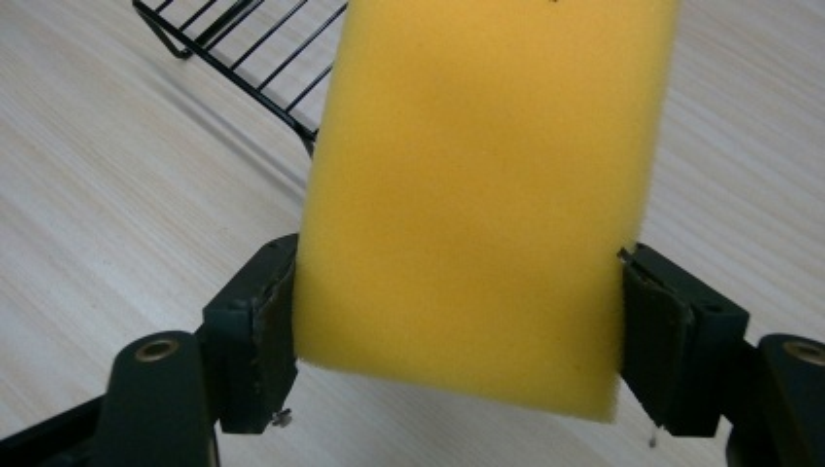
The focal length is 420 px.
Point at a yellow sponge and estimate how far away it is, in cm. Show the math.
Position in the image: (483, 164)
Endpoints: (316, 160), (641, 211)
Apparent span = √((641 − 316)² + (211 − 160)²) = 329 px
Actual span ≈ 6.9 cm
Distance from the camera = focal length × actual span ÷ apparent span = 420 × 6.9 ÷ 329 = 8.8 cm
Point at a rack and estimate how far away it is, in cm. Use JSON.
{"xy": [265, 41], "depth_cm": 24.3}
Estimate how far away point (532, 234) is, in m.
0.087
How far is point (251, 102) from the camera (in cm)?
23.3
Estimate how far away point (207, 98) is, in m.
0.234
